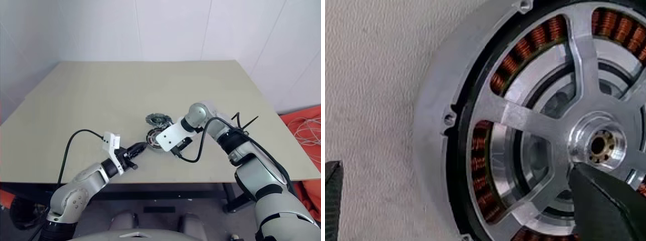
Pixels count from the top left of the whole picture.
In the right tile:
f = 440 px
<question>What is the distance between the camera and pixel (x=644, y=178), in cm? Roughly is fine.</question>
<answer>15 centimeters.</answer>
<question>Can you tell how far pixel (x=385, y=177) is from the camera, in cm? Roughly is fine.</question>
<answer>Approximately 14 centimeters.</answer>
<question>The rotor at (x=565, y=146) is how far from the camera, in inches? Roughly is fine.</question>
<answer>The depth is 5 inches.</answer>
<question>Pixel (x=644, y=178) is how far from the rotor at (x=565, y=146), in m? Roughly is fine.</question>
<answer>It's about 0.03 meters.</answer>
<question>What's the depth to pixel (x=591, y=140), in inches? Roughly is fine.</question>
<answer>Close to 5 inches.</answer>
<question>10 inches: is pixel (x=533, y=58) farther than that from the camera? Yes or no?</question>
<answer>No</answer>
